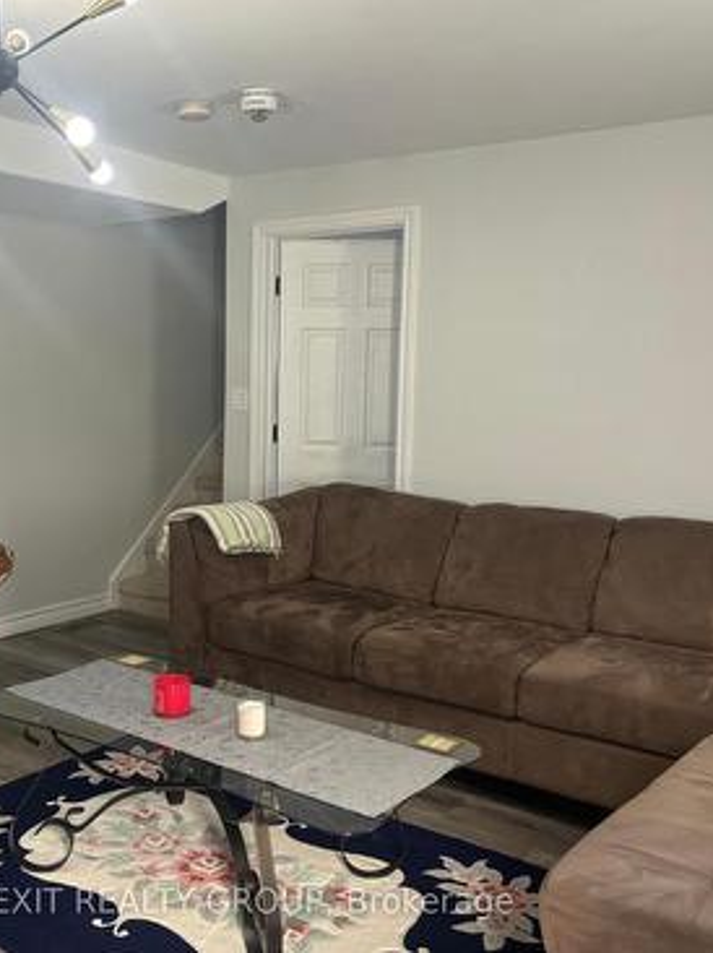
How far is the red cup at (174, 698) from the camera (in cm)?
250.4
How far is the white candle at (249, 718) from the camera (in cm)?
237.3
